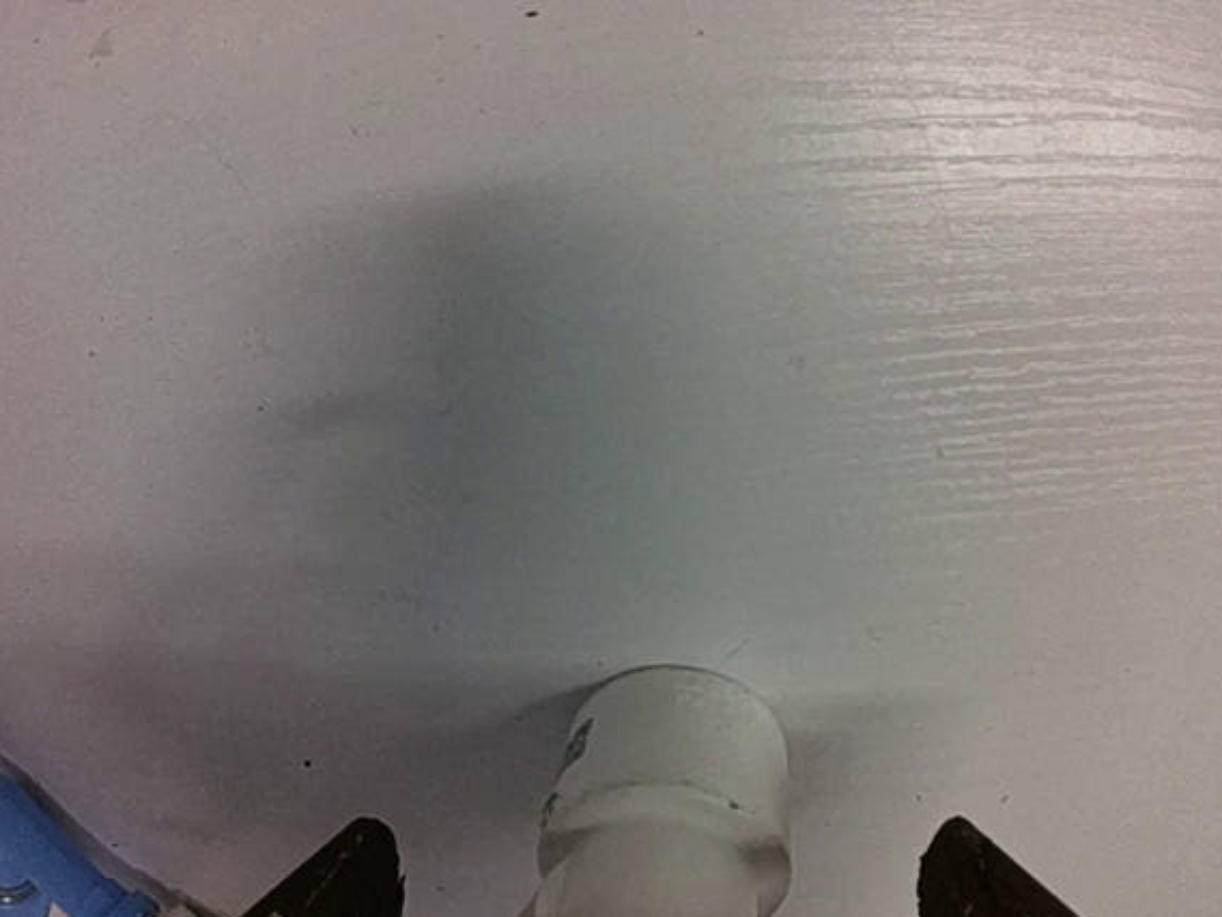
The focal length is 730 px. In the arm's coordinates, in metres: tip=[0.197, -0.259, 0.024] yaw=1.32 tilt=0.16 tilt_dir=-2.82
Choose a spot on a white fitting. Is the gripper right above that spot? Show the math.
White fitting: at (665, 859)
Going straight down, the gripper lands at: (670, 858)
Offset right in the image ≈ 0.001 m
Offset up in the image ≈ 0.008 m
Image right, in the arm's axes = (cos(yaw), sin(yaw)) = (cos(1.32), sin(1.32)) = (0.248, 0.969)
Image up, in the arm's axes = (-sin(yaw), cos(yaw)) = (-0.969, 0.248)
Move = offset right · image right + offset up · image up = 0.001 · (0.248, 0.969) + 0.008 · (-0.969, 0.248) = (-0.008, 0.003) m
Target = tip + move = (0.197, -0.259) + (-0.008, 0.003) = (0.189, -0.256) m
Length of the move = √((-0.008)² + 0.003²) = 0.009 m
Lined up (within 0.02 m)? 0.009 < 0.02, so yes
